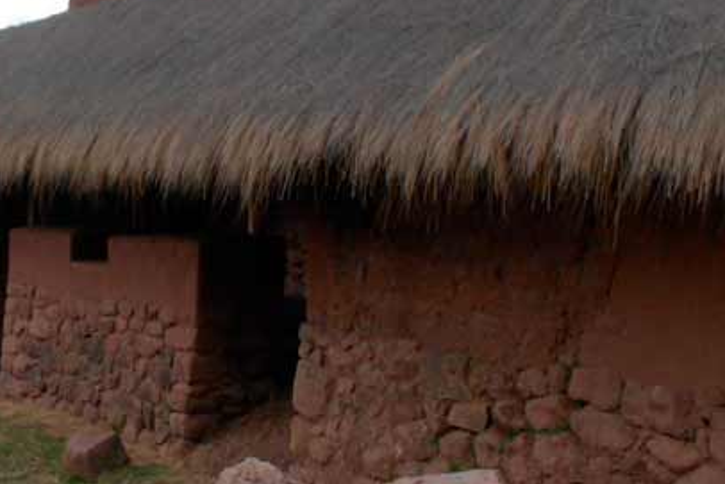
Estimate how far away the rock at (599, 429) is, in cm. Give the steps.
Endpoints: (570, 420), (635, 439)
True size ≈ 28.7 cm
Size in the image = √((635 - 570)² + (439 - 420)²) = 68 px
Focal length ≈ 1240 px
Depth = focal length · true size / size in the image = 1240 · 28.7 / 68 = 523.4 cm
